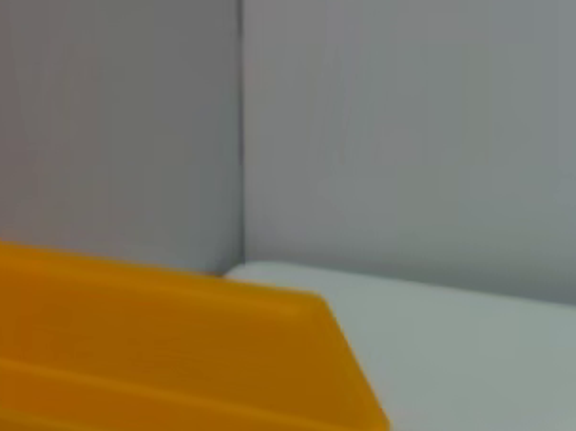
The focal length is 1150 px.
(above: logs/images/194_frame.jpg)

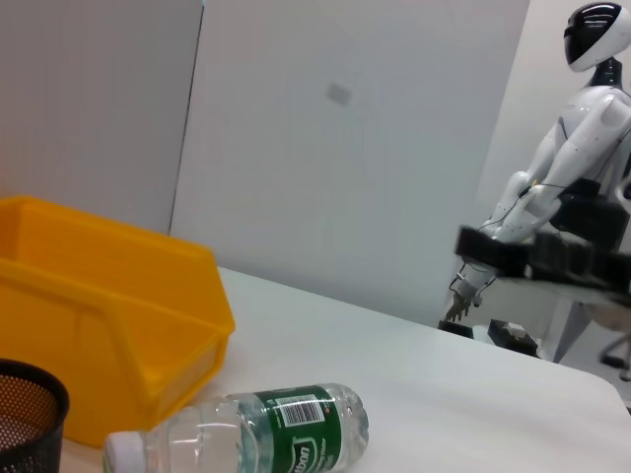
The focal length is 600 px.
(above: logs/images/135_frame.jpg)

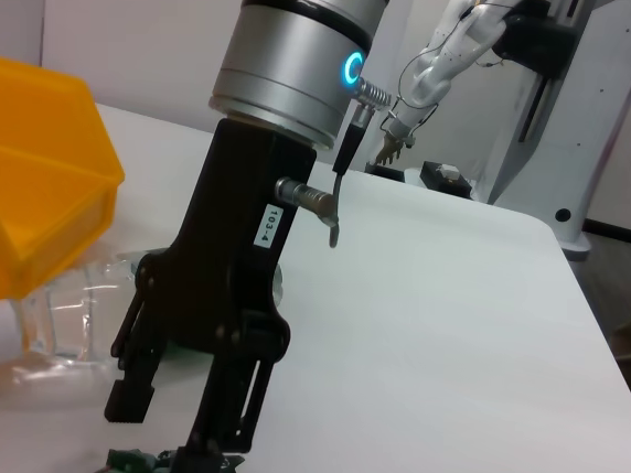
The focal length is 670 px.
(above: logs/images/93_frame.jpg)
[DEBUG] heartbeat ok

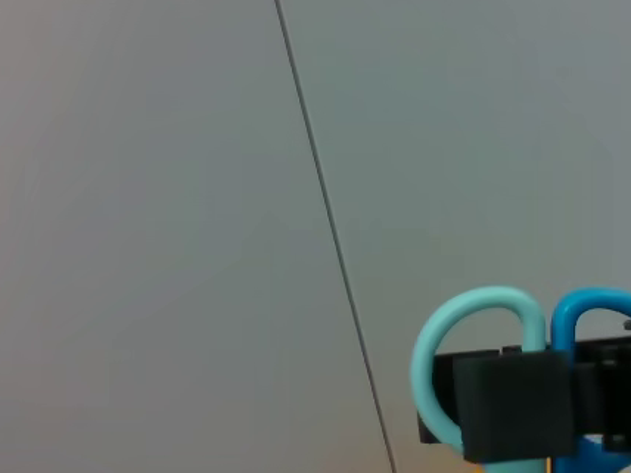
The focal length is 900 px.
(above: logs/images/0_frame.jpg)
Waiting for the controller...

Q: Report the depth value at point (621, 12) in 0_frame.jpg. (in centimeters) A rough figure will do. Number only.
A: 70
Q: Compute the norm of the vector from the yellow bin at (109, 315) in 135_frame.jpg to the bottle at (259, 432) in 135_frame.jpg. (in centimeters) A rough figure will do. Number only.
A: 12
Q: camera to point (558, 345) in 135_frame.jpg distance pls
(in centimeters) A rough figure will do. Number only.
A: 212
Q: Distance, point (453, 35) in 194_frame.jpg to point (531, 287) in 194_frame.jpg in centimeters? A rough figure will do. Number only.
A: 20
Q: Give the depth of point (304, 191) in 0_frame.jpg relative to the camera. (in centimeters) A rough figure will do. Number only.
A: 47
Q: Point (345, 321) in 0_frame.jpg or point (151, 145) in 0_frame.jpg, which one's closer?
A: point (151, 145) in 0_frame.jpg
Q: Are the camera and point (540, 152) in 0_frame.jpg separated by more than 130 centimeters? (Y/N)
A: N
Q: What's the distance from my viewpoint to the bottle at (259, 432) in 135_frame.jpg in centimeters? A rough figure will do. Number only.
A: 39
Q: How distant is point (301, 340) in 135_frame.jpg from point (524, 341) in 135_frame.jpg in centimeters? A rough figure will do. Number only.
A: 178
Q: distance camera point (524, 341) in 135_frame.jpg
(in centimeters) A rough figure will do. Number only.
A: 223
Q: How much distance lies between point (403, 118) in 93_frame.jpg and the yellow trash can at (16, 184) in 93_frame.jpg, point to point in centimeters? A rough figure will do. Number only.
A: 170
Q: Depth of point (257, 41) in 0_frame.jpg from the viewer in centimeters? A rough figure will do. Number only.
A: 46
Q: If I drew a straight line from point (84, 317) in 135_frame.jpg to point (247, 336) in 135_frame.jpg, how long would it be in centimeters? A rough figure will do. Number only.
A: 28
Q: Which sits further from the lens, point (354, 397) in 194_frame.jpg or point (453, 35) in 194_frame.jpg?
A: point (453, 35) in 194_frame.jpg
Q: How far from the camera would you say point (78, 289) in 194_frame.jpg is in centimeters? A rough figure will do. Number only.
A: 56
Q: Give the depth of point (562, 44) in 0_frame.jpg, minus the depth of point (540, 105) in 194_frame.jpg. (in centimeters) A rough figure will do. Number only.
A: -17
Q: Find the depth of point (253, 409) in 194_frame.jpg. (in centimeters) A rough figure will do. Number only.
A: 54
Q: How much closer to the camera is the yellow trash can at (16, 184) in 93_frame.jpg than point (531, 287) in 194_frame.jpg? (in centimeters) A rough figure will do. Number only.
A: 38
